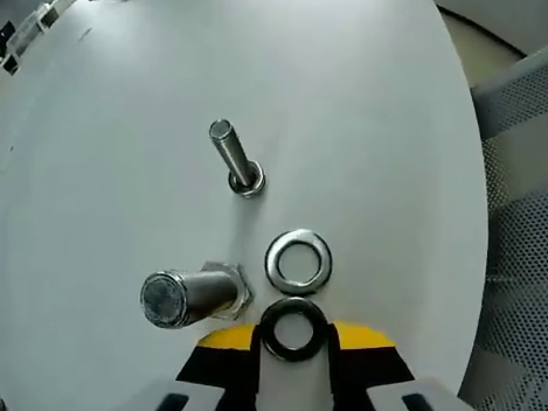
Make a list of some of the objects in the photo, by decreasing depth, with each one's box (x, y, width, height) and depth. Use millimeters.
1. silver metal washer: [265, 229, 67, 66], 135 mm
2. silver metal washer: [228, 161, 38, 37], 131 mm
3. large silver bolt: [209, 119, 56, 78], 121 mm
4. large silver bolt: [140, 262, 111, 66], 67 mm

